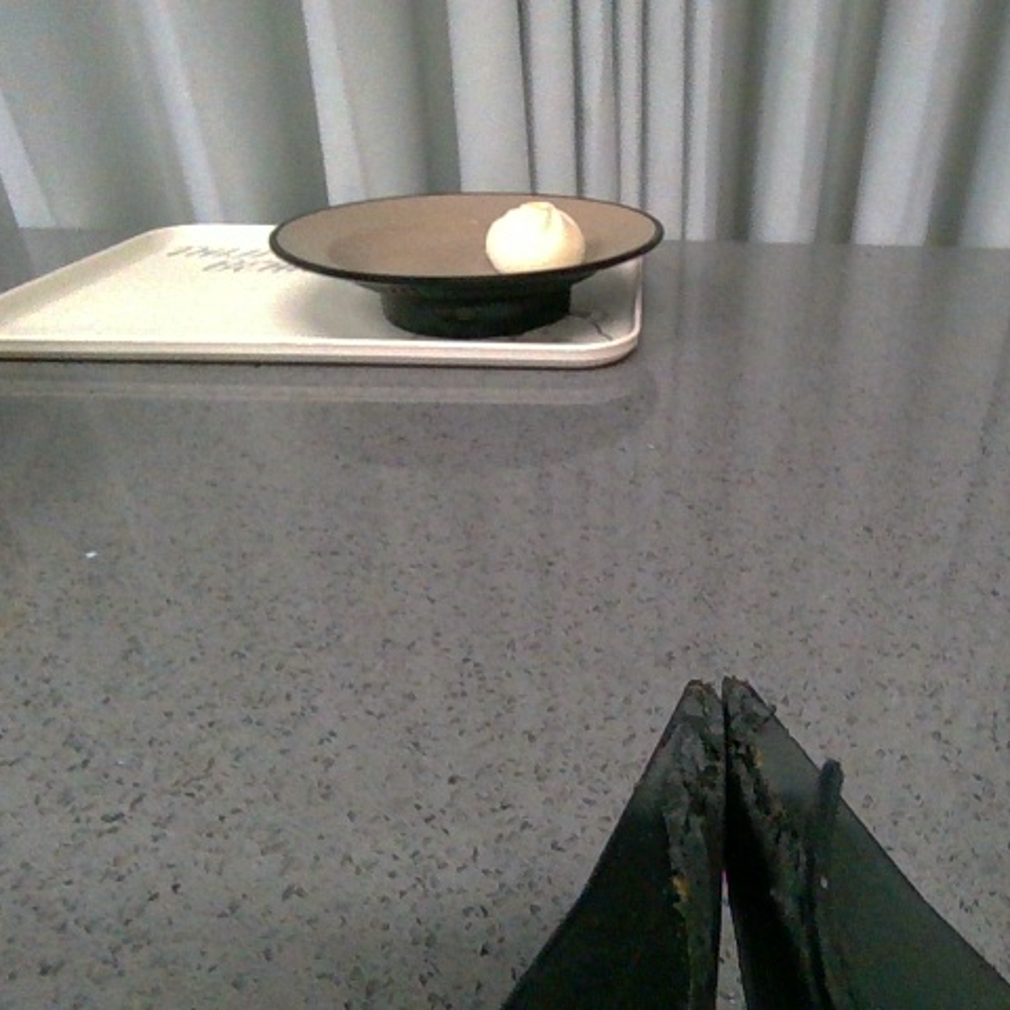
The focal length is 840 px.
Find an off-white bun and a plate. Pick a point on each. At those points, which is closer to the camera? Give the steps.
Off-white bun: pixel (533, 236), depth ≈ 47.4 cm
Plate: pixel (407, 247), depth ≈ 53.2 cm
Comparison: 47.4 < 53.2
Answer: off-white bun
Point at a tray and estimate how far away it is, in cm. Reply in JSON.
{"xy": [192, 293], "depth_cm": 54.2}
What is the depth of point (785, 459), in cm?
35.0
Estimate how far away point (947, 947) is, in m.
0.062
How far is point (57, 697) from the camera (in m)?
0.222
